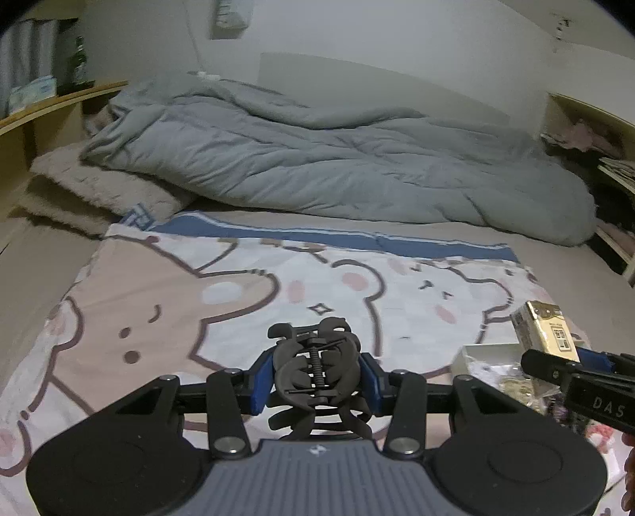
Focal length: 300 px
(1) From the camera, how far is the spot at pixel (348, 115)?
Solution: About 889 mm.
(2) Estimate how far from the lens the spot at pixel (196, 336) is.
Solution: About 379 mm.
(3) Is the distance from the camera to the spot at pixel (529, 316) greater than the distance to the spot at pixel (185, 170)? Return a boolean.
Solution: False
